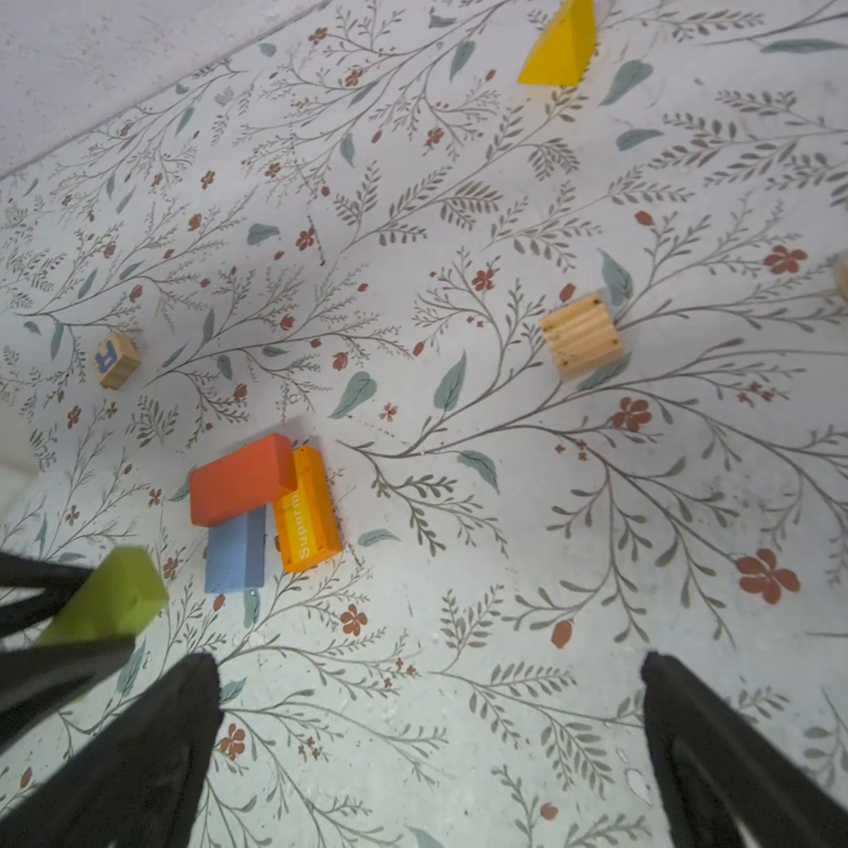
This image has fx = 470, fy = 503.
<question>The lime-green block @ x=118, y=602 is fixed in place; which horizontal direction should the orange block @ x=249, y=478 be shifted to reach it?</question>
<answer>Left</answer>
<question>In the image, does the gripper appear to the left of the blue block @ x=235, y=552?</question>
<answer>No</answer>
